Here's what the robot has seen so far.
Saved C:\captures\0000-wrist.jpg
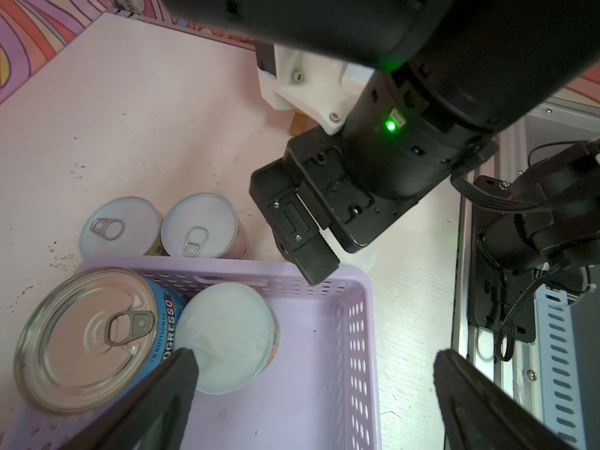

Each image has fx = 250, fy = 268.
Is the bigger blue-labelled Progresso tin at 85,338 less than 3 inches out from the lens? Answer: nope
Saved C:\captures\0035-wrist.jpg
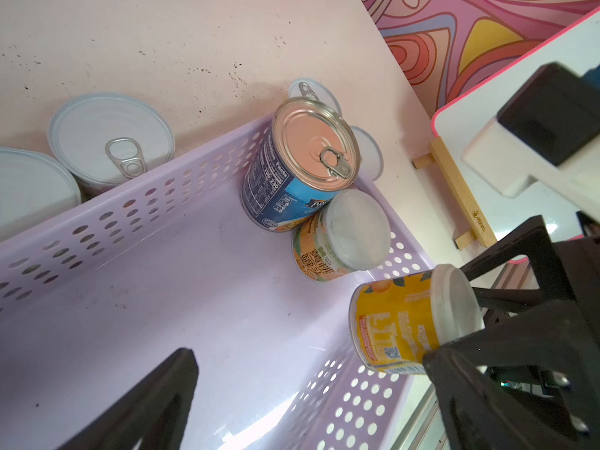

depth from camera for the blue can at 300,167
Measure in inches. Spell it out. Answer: eight inches
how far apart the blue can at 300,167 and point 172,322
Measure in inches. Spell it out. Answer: six inches
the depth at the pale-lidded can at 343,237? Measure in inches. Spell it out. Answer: nine inches
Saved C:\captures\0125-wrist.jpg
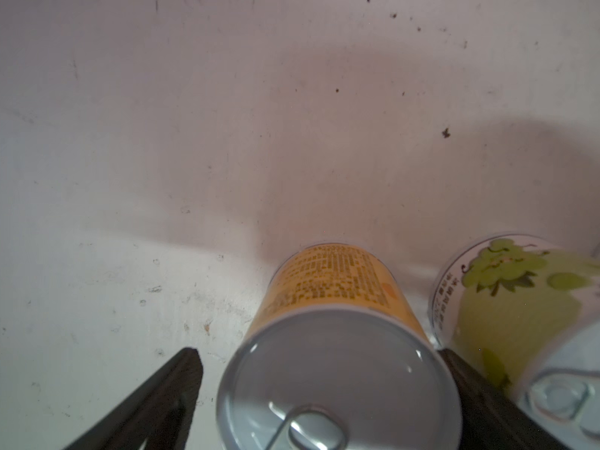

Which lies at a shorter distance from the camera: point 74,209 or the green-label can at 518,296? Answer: the green-label can at 518,296
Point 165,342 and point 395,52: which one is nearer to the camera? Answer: point 395,52
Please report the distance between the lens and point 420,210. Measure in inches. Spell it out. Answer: five inches
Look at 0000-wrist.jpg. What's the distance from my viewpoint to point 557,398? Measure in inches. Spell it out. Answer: ten inches
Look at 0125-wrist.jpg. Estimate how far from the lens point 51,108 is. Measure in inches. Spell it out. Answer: five inches
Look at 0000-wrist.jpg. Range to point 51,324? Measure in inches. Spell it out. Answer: seven inches
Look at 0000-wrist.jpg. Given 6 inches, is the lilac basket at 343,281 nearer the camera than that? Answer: nope
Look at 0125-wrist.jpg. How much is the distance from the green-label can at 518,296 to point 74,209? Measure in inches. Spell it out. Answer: eight inches
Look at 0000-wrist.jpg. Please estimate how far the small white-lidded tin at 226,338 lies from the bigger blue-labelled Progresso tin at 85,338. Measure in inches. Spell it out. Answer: four inches
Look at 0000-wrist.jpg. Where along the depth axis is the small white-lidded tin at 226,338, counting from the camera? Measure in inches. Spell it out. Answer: eight inches
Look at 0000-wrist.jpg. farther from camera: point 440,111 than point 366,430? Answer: nope
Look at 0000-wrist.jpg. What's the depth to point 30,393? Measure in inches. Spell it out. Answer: seven inches
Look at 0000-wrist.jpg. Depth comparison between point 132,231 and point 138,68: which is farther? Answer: point 138,68
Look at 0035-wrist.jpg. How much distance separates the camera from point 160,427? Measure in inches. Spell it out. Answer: three inches
